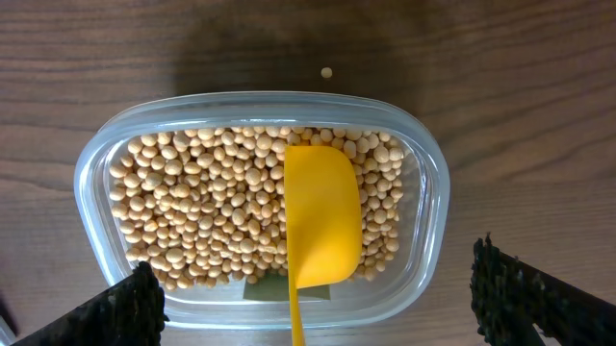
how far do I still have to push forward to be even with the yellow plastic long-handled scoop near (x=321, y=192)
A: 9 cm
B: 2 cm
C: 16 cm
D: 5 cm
D
